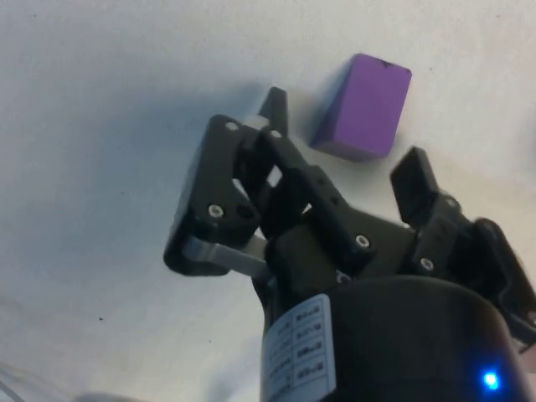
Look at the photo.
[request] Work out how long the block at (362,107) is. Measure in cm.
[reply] roughly 5.4cm
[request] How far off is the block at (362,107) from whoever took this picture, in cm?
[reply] roughly 23.6cm
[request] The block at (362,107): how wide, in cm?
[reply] roughly 3.3cm
